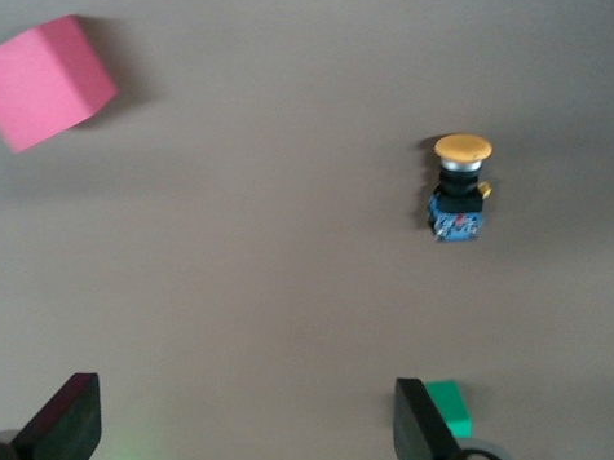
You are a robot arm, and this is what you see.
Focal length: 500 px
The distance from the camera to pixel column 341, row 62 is 35.3 cm.
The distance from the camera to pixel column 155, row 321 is 45.8 cm.
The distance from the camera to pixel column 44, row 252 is 41.6 cm.
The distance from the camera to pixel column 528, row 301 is 46.9 cm.
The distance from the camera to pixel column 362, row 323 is 47.2 cm.
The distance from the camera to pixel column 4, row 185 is 38.4 cm.
